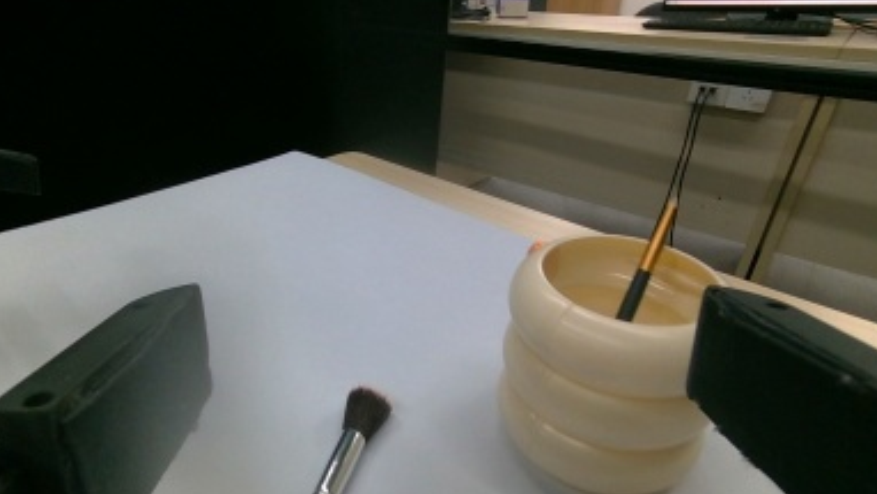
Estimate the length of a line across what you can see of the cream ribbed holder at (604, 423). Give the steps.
Physical size ~ 12.7 cm
Edges: (593, 493), (622, 238)
Size in the image = sqrt((622 - 593)**2 + (493 - 238)**2) = 257 px
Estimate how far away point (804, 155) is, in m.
1.192
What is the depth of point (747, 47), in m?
1.057
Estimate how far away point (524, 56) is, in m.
1.162
